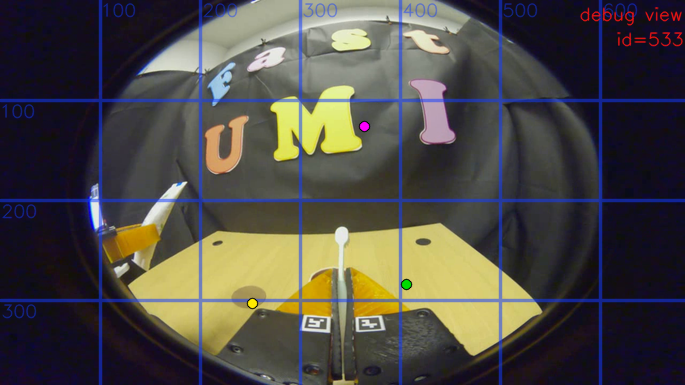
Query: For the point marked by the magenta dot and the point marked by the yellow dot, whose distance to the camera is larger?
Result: The point marked by the magenta dot
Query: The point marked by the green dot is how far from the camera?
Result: 13.3 in
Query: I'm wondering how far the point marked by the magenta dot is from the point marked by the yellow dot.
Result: 27.9 in
